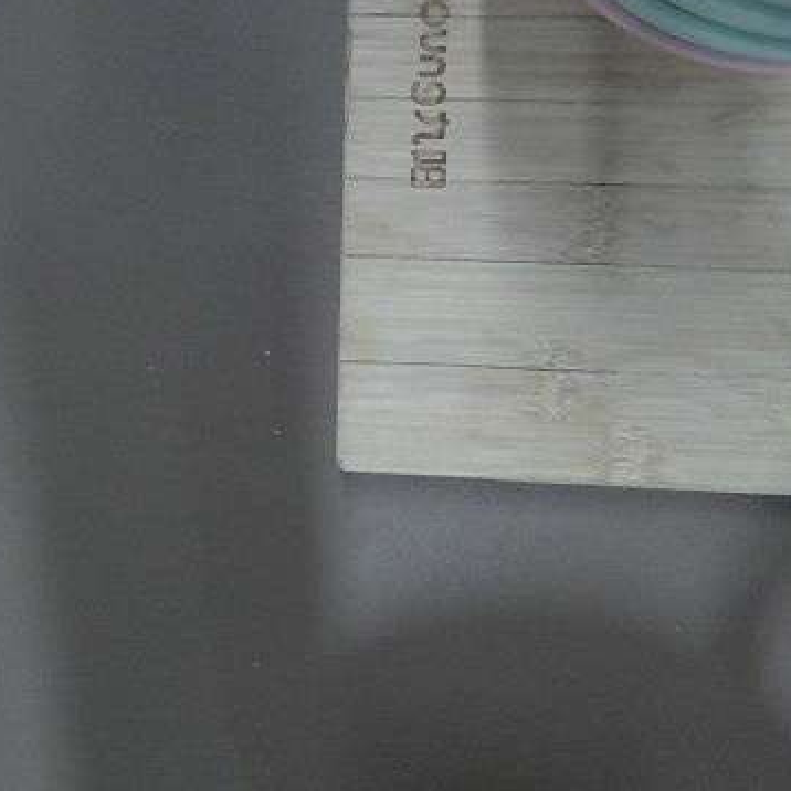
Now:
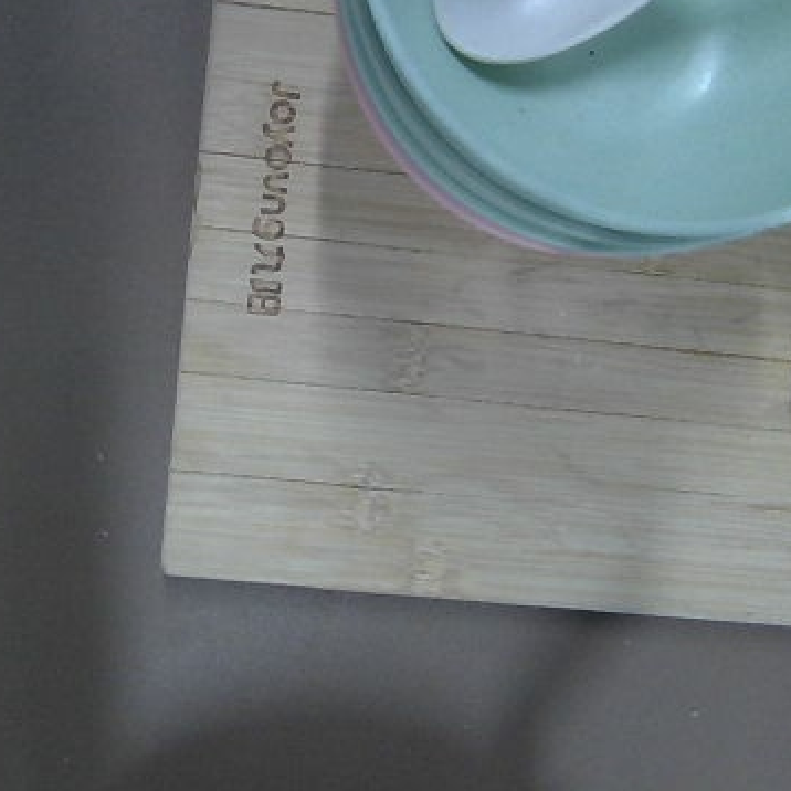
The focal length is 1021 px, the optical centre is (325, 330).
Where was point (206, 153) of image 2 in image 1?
[356, 16]
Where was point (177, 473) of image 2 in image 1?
[348, 364]
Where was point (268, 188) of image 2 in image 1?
[425, 48]
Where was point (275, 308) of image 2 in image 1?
[441, 179]
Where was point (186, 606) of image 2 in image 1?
[367, 504]
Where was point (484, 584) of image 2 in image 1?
[692, 470]
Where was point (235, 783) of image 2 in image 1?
[429, 685]
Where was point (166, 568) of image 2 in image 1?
[343, 464]
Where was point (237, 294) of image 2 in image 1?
[399, 168]
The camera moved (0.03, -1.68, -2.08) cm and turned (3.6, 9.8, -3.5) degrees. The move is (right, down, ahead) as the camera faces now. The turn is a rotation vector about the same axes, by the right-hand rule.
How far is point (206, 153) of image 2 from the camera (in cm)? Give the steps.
In image 1: (356, 16)
Lens distortion: small
Without the rotation = (356, 16) rotated by (-3.6, -9.8, 3.5) degrees = (199, 80)
Parallax in y = 80 - 153 = -73 px
Pixels from centre = 80 - 330 = -250 px
Depth = (focal length * move down - pixels from centre * move ahead) / parallax = (1021 * (-1.68) - (-250) * (-2.08)) / (-73) = (-1715.28 - 520) / (-73) = -2235.28 / (-73) = 30.6 cm
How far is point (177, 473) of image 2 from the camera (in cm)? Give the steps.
In image 1: (348, 364)
Lens distortion: small
Without the rotation = (348, 364) rotated by (-3.6, -9.8, 3.5) degrees = (168, 425)
Parallax in y = 425 - 473 = -48 px
Pixels from centre = 425 - 330 = 95 px
Depth = (focal length * move down - pixels from centre * move ahead) / parallax = (1021 * (-1.68) - 95 * (-2.08)) / (-48) = (-1715.28 - (-197.6)) / (-48) = -1517.68 / (-48) = 31.6 cm
